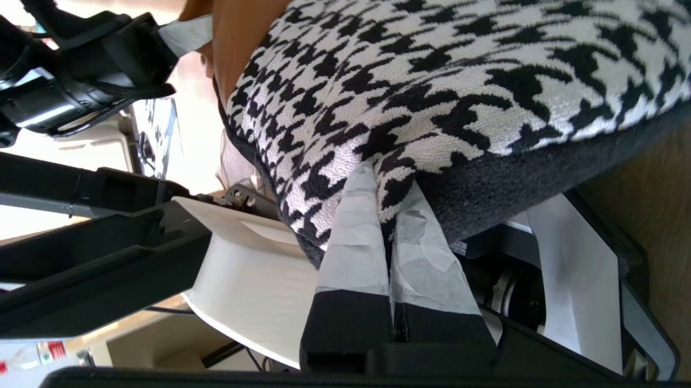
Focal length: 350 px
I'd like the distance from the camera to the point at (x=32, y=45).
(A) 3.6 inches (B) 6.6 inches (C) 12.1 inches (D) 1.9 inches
(C) 12.1 inches
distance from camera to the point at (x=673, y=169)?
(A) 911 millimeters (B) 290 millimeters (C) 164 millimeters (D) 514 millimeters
(D) 514 millimeters
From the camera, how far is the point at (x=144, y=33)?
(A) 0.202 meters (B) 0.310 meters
(B) 0.310 meters
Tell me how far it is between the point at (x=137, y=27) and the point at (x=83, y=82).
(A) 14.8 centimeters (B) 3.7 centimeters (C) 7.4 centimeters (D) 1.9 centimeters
(C) 7.4 centimeters
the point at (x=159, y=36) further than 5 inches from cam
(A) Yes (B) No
(A) Yes
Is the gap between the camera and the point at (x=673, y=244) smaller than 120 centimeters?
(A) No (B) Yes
(B) Yes
